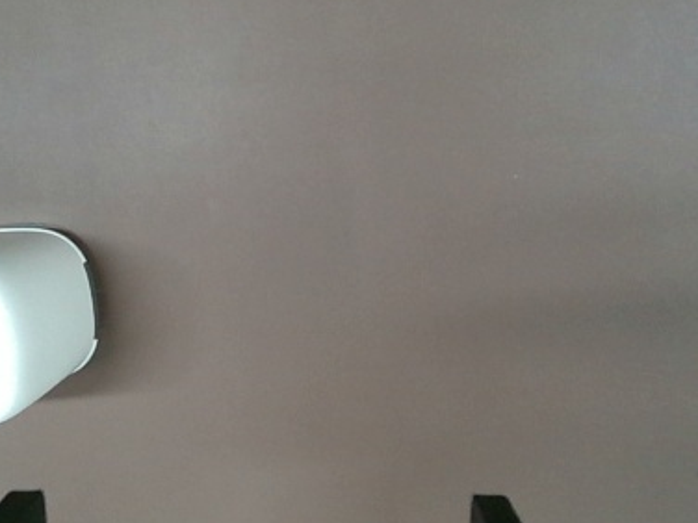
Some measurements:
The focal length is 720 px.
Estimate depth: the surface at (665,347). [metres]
0.642 metres

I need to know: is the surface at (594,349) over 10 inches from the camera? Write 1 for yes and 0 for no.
1

